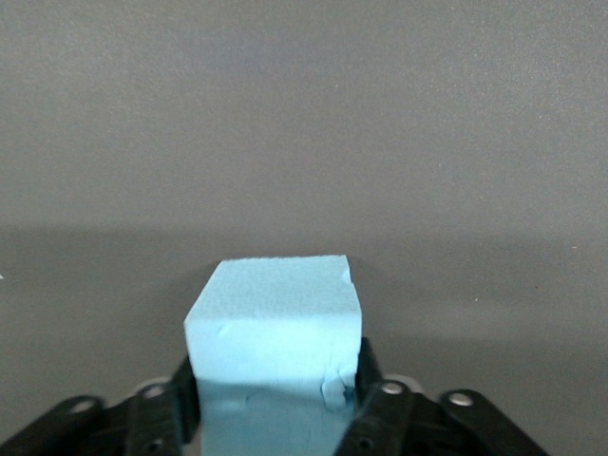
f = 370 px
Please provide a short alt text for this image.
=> A light blue block sits between two black gripper fingers against a plain grey surface.
Need the closer of point (236, 329) and point (590, 177) to the camera.
=> Point (236, 329)
Tell me the distance from the viewpoint to point (50, 115).
=> 16.9 cm
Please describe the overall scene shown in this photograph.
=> A light blue block with a slightly damaged front face is positioned between two black gripper fingers at the bottom of the view. The background is a plain grey surface with soft shadows and a few tiny pale specks.
Point (209, 22) or the blue block @ (274, 366), farther from camera?
=> Point (209, 22)
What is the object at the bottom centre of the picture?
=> A light blue block
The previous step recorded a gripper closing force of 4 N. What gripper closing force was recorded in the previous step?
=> The recorded gripper closing force was 4 N.
If I'm looking through this camera, how far away is point (202, 374)?
=> 13.0 cm
